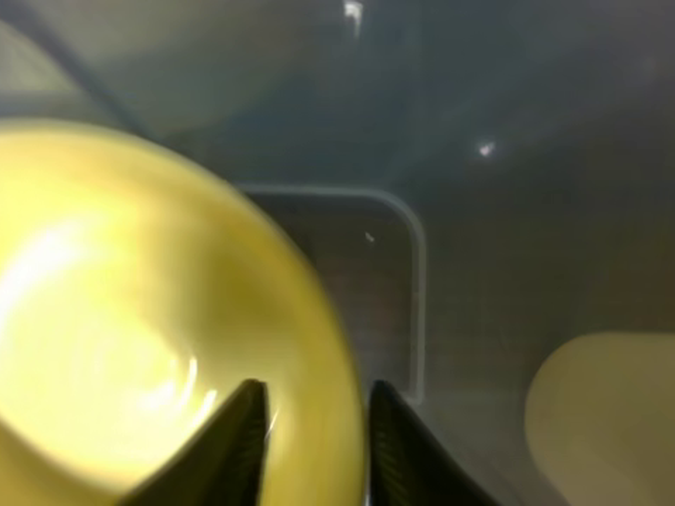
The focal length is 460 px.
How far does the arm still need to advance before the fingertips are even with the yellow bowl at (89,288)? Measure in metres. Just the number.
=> 0.052
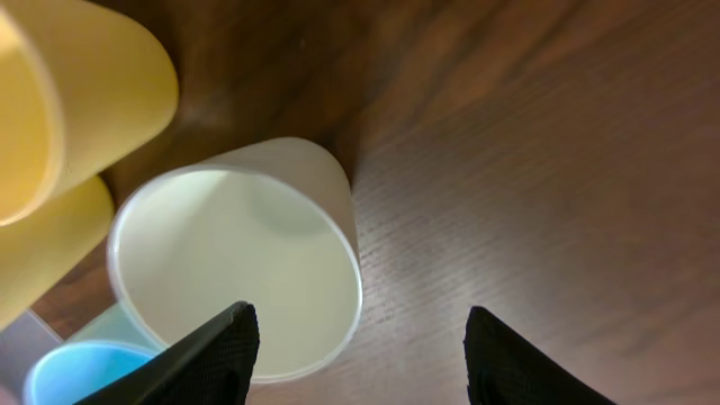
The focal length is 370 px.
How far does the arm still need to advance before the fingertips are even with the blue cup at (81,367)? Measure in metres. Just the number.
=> 0.025
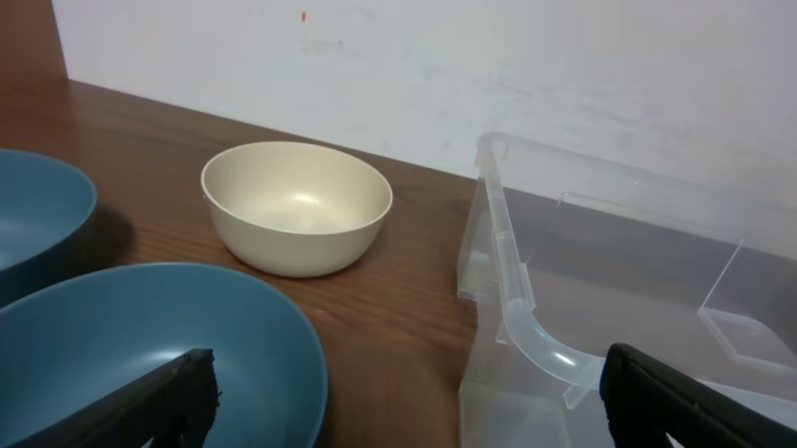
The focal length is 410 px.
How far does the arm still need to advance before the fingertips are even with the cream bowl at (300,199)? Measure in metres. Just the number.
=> 0.335
